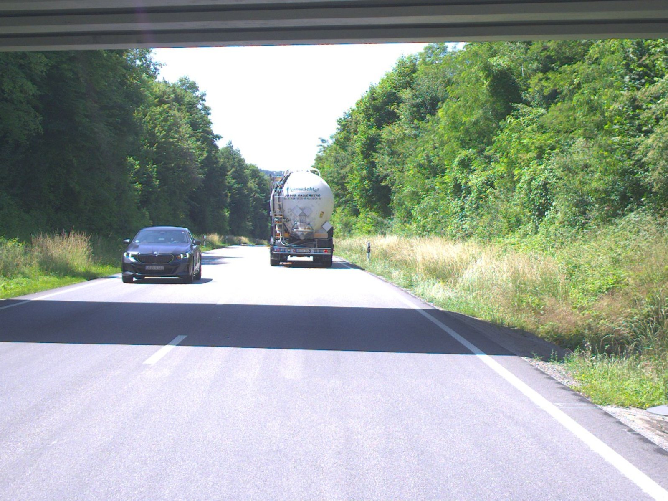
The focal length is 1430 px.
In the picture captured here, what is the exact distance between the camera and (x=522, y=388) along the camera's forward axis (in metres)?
13.6

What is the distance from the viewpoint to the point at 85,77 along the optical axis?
206ft

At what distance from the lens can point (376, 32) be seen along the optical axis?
25354mm

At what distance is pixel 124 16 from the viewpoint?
24.1m

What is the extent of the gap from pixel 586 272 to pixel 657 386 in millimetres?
15889

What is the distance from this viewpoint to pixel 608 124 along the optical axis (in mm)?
40053

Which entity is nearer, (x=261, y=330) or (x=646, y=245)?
(x=261, y=330)

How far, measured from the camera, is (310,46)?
2629 cm

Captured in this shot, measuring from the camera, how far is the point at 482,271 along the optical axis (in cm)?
3184

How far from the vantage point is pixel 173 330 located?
20588mm

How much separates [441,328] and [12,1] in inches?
326

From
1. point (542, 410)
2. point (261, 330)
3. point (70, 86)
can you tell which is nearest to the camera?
point (542, 410)

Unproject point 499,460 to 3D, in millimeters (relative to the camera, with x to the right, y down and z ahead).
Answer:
(1080, 1358, 9306)

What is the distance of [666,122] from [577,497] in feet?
93.4

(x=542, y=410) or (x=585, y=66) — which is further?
(x=585, y=66)

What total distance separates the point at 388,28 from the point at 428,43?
799 millimetres

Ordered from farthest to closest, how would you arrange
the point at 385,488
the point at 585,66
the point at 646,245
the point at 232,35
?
the point at 585,66 → the point at 646,245 → the point at 232,35 → the point at 385,488

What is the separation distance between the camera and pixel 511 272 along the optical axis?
31.7 meters

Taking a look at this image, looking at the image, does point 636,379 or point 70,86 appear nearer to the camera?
point 636,379

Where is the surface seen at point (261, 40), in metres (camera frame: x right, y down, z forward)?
(-1.30, -3.77, 25.89)

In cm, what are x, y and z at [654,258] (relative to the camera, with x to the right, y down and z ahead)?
(607, 15, 2697)

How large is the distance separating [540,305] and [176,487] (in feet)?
64.3

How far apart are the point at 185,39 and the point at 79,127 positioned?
3635 centimetres
